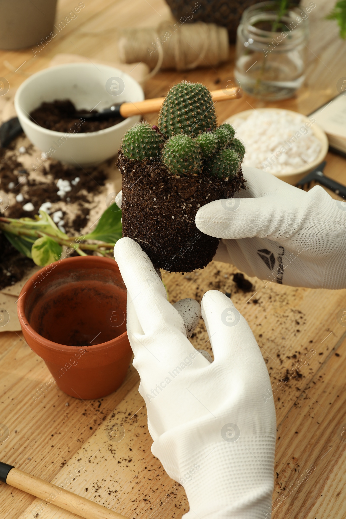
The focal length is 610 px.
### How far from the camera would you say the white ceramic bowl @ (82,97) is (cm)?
About 69.0 centimeters.

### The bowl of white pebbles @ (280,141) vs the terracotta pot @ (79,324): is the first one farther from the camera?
Yep.

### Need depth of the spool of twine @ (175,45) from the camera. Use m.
About 0.753 meters.

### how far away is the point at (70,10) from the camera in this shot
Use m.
About 0.876 meters.

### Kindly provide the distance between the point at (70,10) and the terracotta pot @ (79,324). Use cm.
About 55.1 centimeters.

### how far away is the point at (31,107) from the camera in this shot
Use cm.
About 65.6 centimeters.

